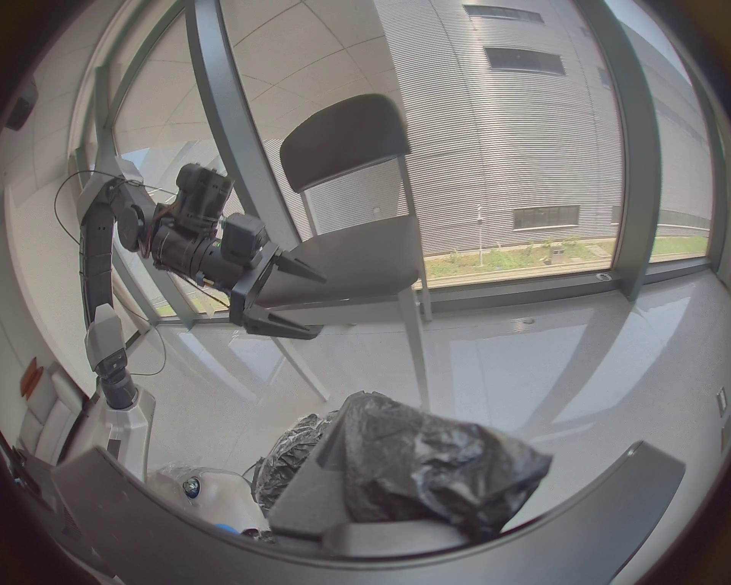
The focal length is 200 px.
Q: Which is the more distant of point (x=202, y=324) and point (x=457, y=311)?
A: point (x=202, y=324)
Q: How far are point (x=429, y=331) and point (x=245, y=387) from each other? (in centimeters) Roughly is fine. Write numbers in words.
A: eighty-one centimetres
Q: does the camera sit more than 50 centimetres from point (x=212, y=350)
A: yes
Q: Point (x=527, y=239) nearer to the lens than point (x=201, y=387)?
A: yes
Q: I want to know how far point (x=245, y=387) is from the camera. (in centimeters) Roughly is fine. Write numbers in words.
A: seventy-three centimetres
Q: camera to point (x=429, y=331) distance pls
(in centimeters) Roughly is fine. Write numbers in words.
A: seventy-three centimetres
